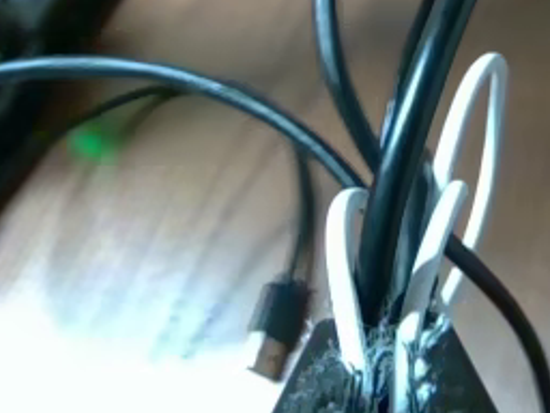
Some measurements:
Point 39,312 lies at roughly 302mm from the camera.
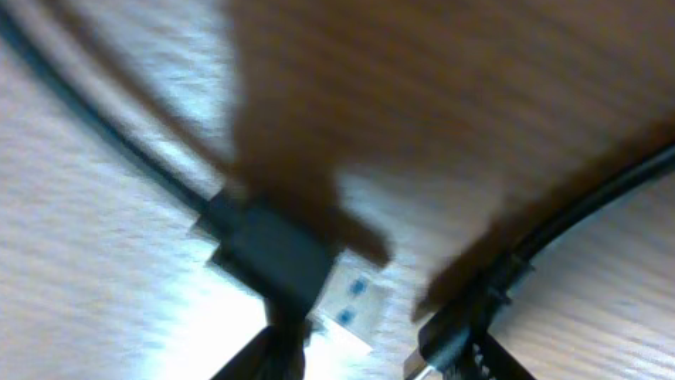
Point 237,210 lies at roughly 80mm from the camera.
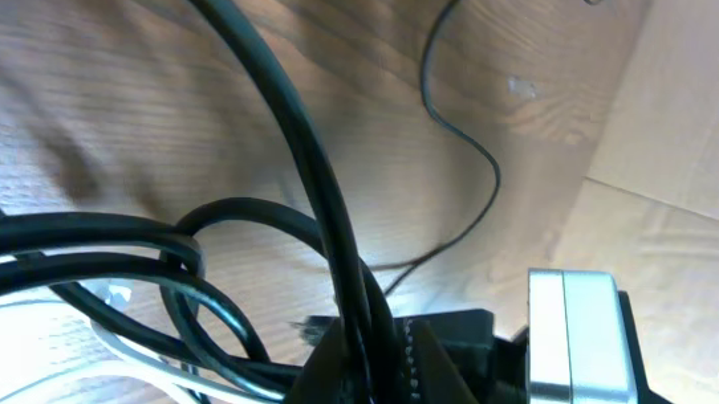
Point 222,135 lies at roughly 195mm from the camera.
